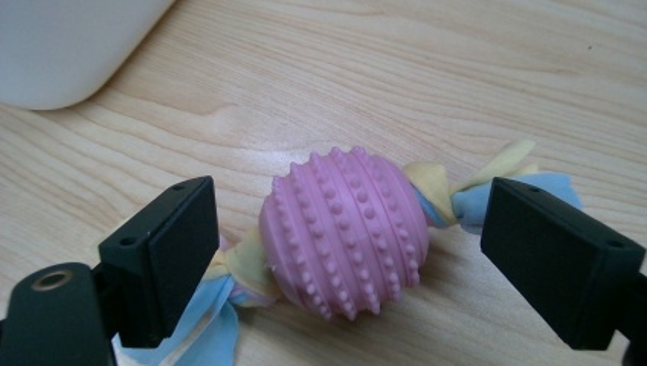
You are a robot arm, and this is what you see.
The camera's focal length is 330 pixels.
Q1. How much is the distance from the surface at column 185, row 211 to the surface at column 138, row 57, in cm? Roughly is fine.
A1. 15

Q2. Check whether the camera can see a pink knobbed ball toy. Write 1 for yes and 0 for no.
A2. 1

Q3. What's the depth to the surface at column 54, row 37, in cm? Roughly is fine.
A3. 13

